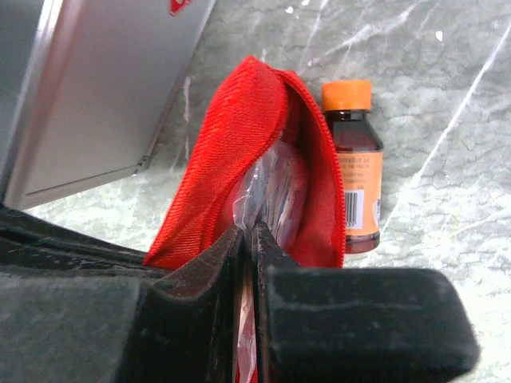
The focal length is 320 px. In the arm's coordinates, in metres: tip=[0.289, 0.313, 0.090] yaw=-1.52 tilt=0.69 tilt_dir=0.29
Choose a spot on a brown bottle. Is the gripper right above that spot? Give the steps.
Brown bottle: pixel (346, 99)
Where the gripper would land: (278, 189)
Error right in the image ≈ 0.042 m
Error up in the image ≈ 0.060 m
Image right, in the arm's axes = (cos(yaw), sin(yaw)) = (cos(-1.52), sin(-1.52)) = (0.051, -0.999)
Image up, in the arm's axes = (-sin(yaw), cos(yaw)) = (0.999, 0.051)
Move = error right * image right + error up * image up = 0.042 * (0.051, -0.999) + 0.060 * (0.999, 0.051) = (0.062, -0.039) m
New position = tip + move = (0.289, 0.313) + (0.062, -0.039) = (0.351, 0.274) m
Distance to move = sqrt(0.062^2 + (-0.039)^2) = 0.073 m
Lined up (within 0.02 m)? 0.073 >= 0.02, so no
